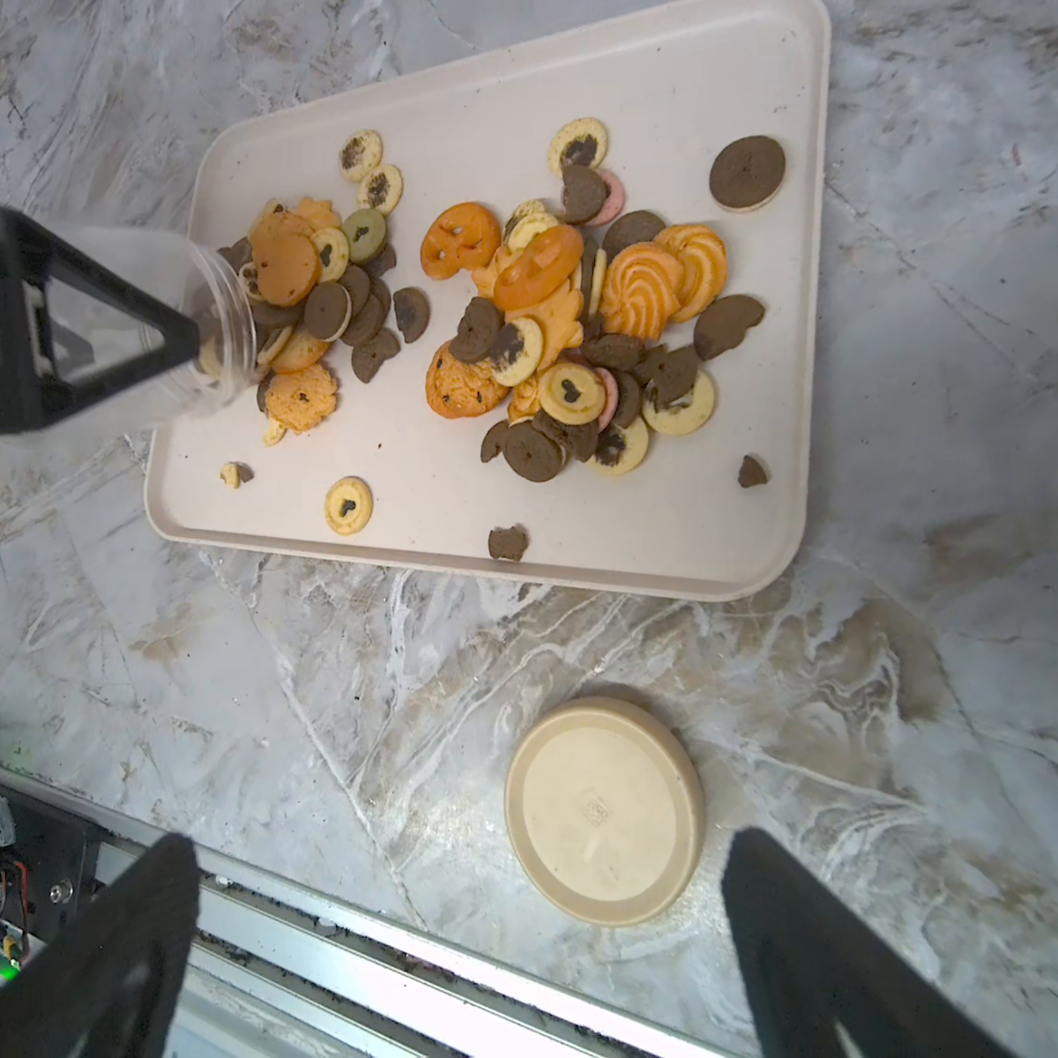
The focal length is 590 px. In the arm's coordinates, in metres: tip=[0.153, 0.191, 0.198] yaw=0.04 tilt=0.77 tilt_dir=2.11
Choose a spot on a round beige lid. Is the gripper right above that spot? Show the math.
Round beige lid: at (602, 784)
Going straight down, the gripper lands at: (638, 733)
Offset right in the picture ~ -0.016 m
Offset up in the picture ~ -0.019 m
Picture right, in the arm's axes = (cos(yaw), sin(yaw)) = (cos(0.04), sin(0.04)) = (0.999, 0.040)
Picture up, in the arm's axes = (-sin(yaw), cos(yaw)) = (-0.040, 0.999)
Move = offset right * picture right + offset up * picture up = -0.016 * (0.999, 0.040) + (-0.019) * (-0.040, 0.999) = (-0.015, -0.020) m
New position = tip + move = (0.153, 0.191) + (-0.015, -0.020) = (0.138, 0.171) m
Distance to move = sqrt((-0.015)**2 + (-0.020)**2) = 0.025 m
Lined up (within 0.02 m)? 0.025 >= 0.02, so no
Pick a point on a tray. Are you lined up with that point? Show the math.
Tray: at (690, 75)
Going straight down, the gripper lands at: (638, 733)
Offset right in the picture ~ 0.039 m
Offset up in the picture ~ 0.289 m
Picture right, in the arm's axes = (cos(yaw), sin(yaw)) = (cos(0.04), sin(0.04)) = (0.999, 0.040)
Picture up, in the arm's axes = (-sin(yaw), cos(yaw)) = (-0.040, 0.999)
Move = offset right * picture right + offset up * picture up = 0.039 * (0.999, 0.040) + 0.289 * (-0.040, 0.999) = (0.027, 0.290) m
New position = tip + move = (0.153, 0.191) + (0.027, 0.290) = (0.180, 0.481) m
Distance to move = sqrt(0.027**2 + 0.290**2) = 0.291 m
Lined up (within 0.02 m)? 0.291 >= 0.02, so no
